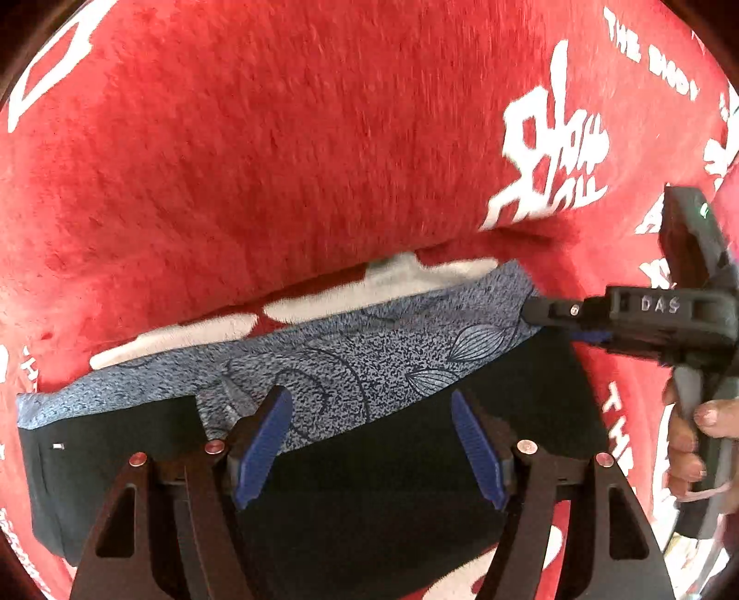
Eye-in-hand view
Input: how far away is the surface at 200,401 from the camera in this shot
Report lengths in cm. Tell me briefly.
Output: Measured from the camera, the surface at 200,401 is 14.5 cm away.
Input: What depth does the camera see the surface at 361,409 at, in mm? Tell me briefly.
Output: From the lens, the surface at 361,409 is about 151 mm away.
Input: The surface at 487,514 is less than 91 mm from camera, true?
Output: No
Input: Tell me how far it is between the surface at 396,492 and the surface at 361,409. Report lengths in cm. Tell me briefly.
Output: The straight-line distance between the surface at 396,492 and the surface at 361,409 is 5.2 cm.
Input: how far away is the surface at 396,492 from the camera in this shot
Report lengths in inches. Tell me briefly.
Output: From the viewpoint of this photo, the surface at 396,492 is 5.2 in away.
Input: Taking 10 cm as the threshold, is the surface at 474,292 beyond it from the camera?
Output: Yes
